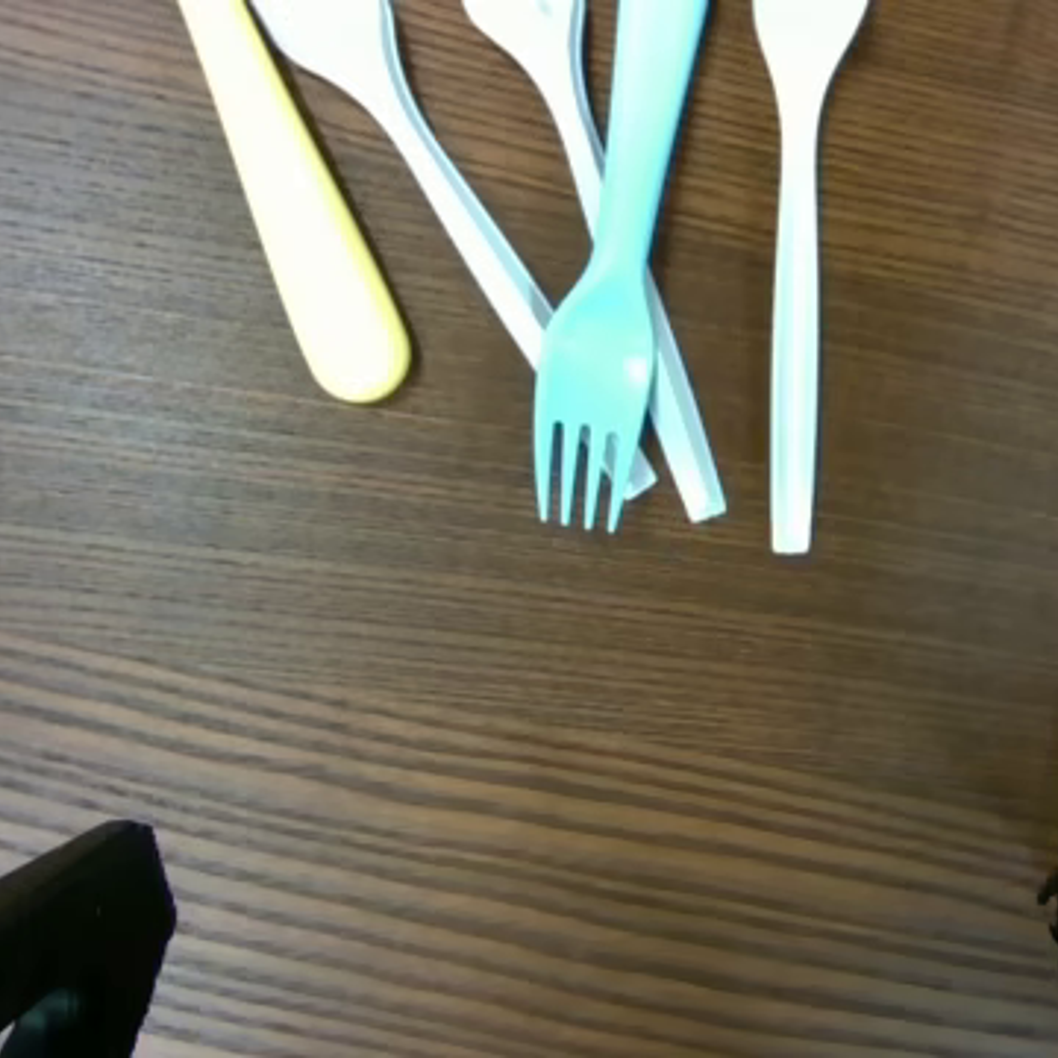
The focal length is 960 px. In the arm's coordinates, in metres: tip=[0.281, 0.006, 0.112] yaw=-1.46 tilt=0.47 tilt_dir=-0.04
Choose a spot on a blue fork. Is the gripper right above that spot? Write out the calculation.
Blue fork: at (601, 336)
Spot straight below the gripper: (577, 681)
Gap right in the picture ≈ 0.004 m
Gap up in the picture ≈ 0.077 m
Picture right, in the arm's axes = (cos(yaw), sin(yaw)) = (cos(-1.46), sin(-1.46)) = (0.111, -0.994)
Picture up, in the arm's axes = (-sin(yaw), cos(yaw)) = (0.994, 0.111)
Move = gap right × picture right + gap up × picture up = 0.004 × (0.111, -0.994) + 0.077 × (0.994, 0.111) = (0.077, 0.005) m
Goal = tip + move = (0.281, 0.006) + (0.077, 0.005) = (0.358, 0.011) m
Distance to move = √(0.077² + 0.005²) = 0.077 m
Lined up (within 0.02 m)? 0.077 ≥ 0.02, so no
